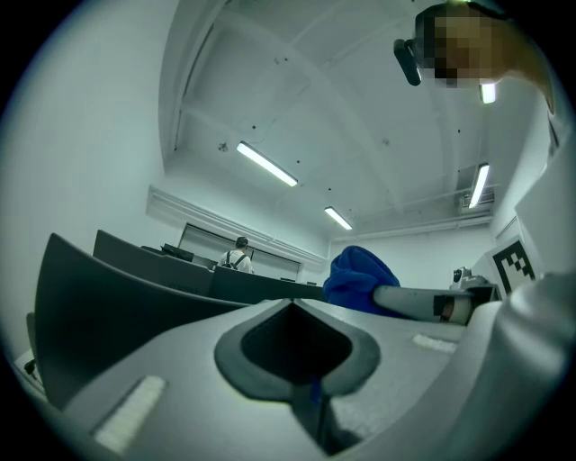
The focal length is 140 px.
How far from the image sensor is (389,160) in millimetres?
1979

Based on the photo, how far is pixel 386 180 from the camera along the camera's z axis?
2373 mm

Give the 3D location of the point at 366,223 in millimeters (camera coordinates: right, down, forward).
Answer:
(2374, -214, 3855)

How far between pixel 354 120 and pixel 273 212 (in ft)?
8.936

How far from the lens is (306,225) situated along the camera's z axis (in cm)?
429.3

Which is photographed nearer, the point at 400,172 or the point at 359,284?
the point at 359,284

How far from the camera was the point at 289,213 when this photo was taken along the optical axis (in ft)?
12.928

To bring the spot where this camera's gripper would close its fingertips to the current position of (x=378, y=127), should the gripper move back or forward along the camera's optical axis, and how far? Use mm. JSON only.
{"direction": "forward", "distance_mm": 1434}

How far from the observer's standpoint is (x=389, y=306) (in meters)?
0.119

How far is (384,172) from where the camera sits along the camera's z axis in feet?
7.318

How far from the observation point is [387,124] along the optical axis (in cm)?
144.7

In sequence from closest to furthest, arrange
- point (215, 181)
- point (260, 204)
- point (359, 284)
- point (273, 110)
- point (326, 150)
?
point (359, 284)
point (273, 110)
point (326, 150)
point (215, 181)
point (260, 204)

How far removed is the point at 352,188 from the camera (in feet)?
9.460

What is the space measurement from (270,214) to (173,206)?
2226 mm

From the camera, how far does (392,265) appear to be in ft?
9.745

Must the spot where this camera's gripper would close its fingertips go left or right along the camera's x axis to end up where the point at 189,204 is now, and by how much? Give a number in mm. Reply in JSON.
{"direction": "left", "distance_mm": 1855}

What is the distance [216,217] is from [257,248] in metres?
1.367

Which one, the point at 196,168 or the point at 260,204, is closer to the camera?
the point at 196,168

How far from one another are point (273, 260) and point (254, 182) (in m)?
2.154

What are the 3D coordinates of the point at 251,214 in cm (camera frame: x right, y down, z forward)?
(-91.7, -38.6, 319.9)

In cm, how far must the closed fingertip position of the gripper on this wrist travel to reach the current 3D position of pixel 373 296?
10.7

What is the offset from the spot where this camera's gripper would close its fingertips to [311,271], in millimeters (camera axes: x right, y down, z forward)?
(728, 1297, 4240)

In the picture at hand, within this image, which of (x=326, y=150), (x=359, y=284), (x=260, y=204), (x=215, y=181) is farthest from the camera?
(x=260, y=204)

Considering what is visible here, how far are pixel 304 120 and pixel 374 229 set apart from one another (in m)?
3.349

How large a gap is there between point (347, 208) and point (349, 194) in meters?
0.534

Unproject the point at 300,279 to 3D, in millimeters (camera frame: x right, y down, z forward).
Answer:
(331, 1533, 4104)

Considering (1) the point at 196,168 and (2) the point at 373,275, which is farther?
(1) the point at 196,168
